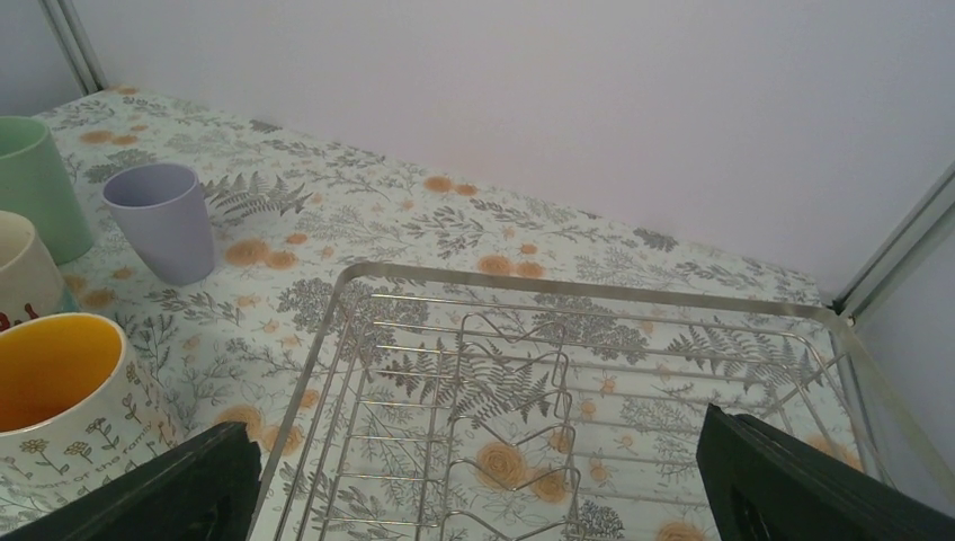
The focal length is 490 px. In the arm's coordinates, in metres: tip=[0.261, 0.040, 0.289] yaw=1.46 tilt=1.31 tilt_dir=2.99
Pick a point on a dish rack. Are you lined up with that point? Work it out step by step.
Dish rack: pixel (518, 391)
Spot straight below the gripper: below the image
Offset right in the image ≈ 0.060 m
Offset up in the image ≈ 0.215 m
Image right, in the arm's axes = (cos(yaw), sin(yaw)) = (cos(1.46), sin(1.46)) = (0.111, 0.994)
Image up, in the arm's axes = (-sin(yaw), cos(yaw)) = (-0.994, 0.111)
Move = offset right × image right + offset up × image up = 0.060 × (0.111, 0.994) + 0.215 × (-0.994, 0.111) = (-0.207, 0.084) m
Target = tip + move = (0.261, 0.040) + (-0.207, 0.084) = (0.054, 0.124) m
Distance to move = √((-0.207)² + 0.084²) = 0.223 m
Lined up (within 0.02 m)? 0.223 ≥ 0.02, so no
